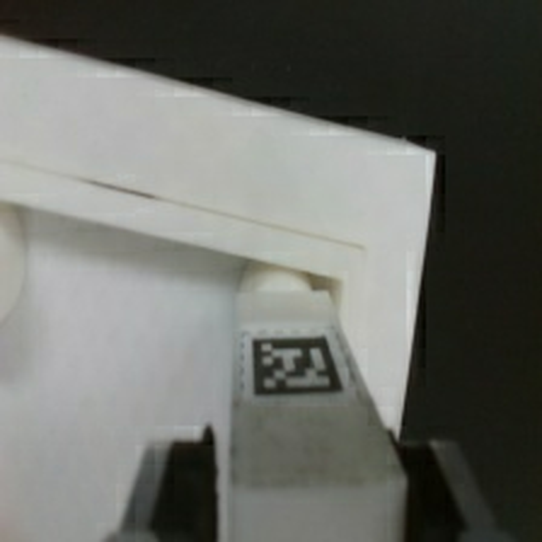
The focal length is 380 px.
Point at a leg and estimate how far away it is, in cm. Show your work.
Position in the image: (301, 400)
Edge pixels: (233, 406), (373, 406)
Span in the image = 373 - 233 = 140 px
Real span: about 2.7 cm
Depth = focal length * real span / span in the image = 380 * 2.7 / 140 = 7.3 cm
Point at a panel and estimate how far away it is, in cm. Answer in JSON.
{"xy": [170, 218], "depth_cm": 12.3}
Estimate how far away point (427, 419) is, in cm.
17.0
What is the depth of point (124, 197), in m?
0.121
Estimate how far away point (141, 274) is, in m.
0.152
